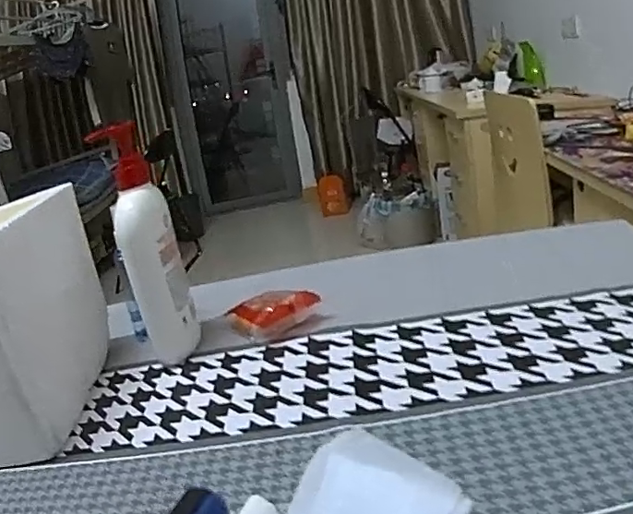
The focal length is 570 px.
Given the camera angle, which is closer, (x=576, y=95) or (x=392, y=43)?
(x=576, y=95)

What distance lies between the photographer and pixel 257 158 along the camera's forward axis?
413.0cm

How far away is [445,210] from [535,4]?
1105mm

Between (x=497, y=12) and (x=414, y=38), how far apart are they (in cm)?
80.0

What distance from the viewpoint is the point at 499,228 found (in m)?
1.41

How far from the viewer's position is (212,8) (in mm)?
3787

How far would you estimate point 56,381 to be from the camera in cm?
39.4

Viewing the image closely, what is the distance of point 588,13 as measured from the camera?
1822mm

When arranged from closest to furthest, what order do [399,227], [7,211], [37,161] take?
[7,211], [399,227], [37,161]

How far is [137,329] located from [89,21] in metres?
3.61

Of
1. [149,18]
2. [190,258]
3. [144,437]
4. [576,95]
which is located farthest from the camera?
[149,18]

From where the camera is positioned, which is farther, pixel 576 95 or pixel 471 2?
pixel 471 2

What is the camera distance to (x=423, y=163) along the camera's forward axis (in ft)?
9.36

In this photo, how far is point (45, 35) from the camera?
2709 millimetres

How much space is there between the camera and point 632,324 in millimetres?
371

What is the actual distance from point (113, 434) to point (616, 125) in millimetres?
1172

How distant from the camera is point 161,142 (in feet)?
9.59

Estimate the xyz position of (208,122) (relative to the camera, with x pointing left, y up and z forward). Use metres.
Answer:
(0.822, 0.988, 4.050)

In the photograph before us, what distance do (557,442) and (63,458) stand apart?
337 millimetres

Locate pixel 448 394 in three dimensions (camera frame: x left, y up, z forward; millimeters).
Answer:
(-83, -87, 344)

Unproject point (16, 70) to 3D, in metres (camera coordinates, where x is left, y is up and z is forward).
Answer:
(2.075, 1.282, 3.288)

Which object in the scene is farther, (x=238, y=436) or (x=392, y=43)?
(x=392, y=43)

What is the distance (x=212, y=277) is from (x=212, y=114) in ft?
5.14
